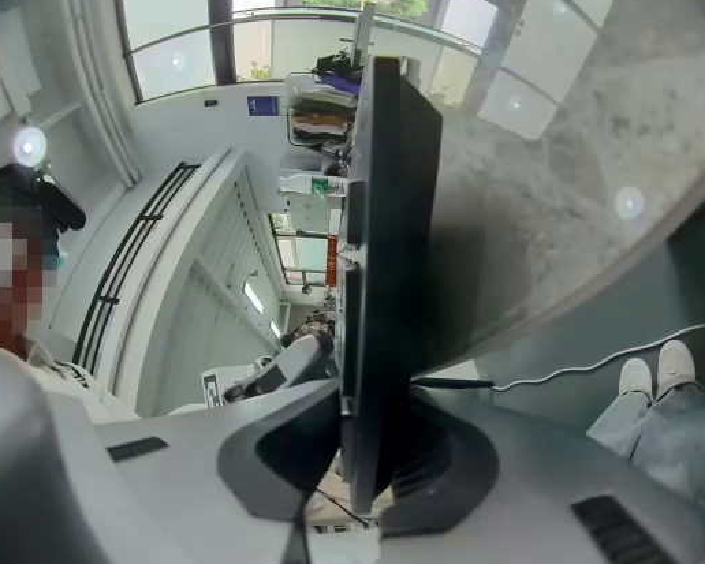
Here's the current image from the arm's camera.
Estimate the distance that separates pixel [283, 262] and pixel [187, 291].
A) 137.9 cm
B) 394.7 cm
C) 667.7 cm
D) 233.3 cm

D

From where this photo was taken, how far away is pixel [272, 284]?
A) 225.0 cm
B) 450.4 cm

B

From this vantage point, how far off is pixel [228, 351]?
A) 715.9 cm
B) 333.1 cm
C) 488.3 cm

B

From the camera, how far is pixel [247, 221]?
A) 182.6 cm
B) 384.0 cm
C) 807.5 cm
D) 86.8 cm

B

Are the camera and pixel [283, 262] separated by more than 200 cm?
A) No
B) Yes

B

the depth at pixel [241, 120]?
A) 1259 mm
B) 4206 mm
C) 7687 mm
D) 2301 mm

D

